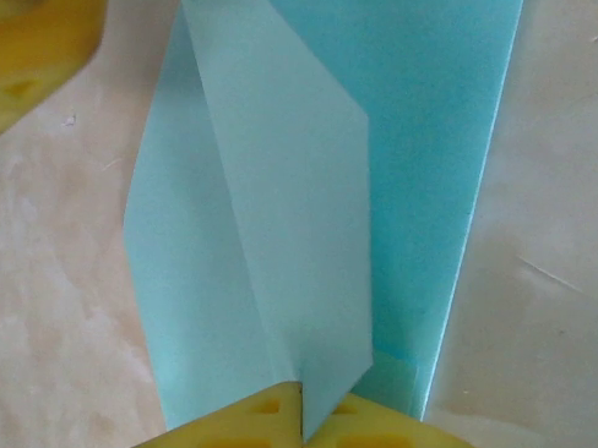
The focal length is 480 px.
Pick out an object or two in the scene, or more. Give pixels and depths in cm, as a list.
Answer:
- sheet (396, 112): 9.3 cm

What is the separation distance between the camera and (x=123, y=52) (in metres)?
0.152

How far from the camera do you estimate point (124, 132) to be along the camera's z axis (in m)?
0.147

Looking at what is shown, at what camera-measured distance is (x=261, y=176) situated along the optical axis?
112 mm

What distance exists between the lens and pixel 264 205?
4.36 inches

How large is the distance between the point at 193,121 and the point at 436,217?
0.236ft

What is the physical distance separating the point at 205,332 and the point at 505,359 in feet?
0.226

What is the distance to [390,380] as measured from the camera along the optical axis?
8.8 cm

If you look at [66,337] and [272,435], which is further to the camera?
[66,337]

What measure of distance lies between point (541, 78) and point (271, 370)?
76mm

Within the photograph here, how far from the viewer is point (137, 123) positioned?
0.143 meters

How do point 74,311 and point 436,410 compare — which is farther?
point 74,311

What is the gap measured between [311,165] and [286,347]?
39mm

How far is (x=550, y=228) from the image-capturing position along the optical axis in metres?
0.076

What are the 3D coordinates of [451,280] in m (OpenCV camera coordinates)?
(0.027, 0.010, 0.084)

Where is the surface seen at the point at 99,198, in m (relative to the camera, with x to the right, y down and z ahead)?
(-0.063, -0.008, 0.151)

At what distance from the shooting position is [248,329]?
0.109 m

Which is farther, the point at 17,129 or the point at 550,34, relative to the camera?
the point at 17,129
